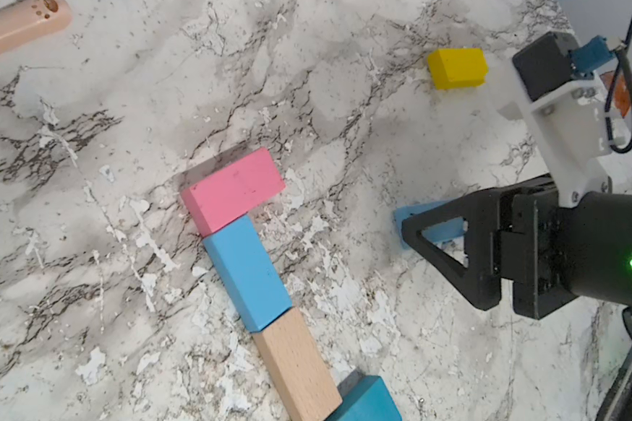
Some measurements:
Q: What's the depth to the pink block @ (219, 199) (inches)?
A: The pink block @ (219, 199) sits about 11.2 inches away.
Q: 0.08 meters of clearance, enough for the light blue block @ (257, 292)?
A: Yes
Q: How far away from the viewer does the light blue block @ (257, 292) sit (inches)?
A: Somewhere near 11.0 inches.
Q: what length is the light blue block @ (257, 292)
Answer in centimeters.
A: It's about 5.8 centimeters long.
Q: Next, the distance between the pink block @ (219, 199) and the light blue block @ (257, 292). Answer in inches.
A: Somewhere around 2.2 inches.
